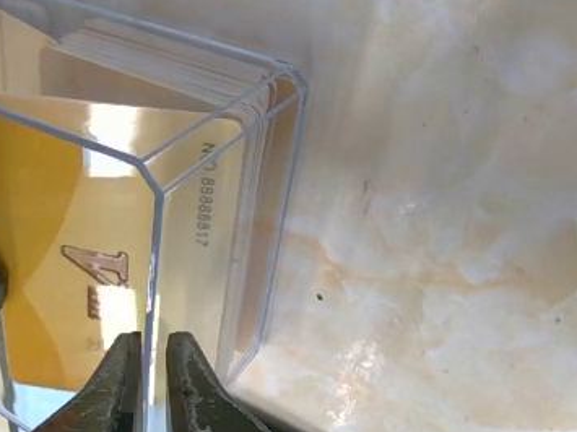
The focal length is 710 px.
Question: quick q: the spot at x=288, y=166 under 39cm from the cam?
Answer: Yes

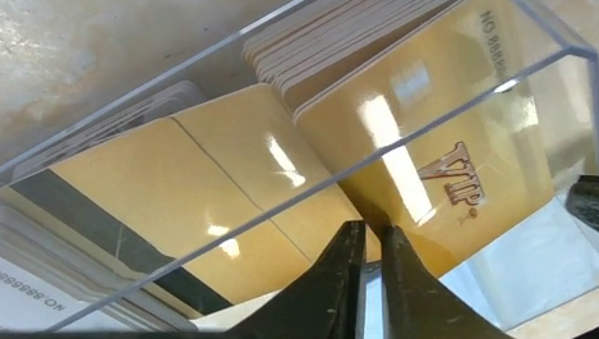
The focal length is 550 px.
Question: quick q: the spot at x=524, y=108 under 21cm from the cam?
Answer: Yes

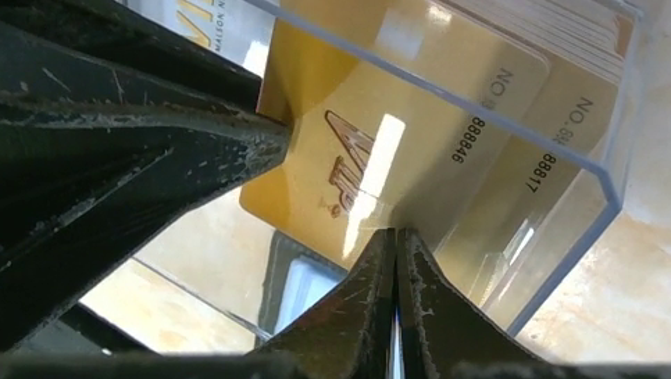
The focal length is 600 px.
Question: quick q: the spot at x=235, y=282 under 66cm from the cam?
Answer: Yes

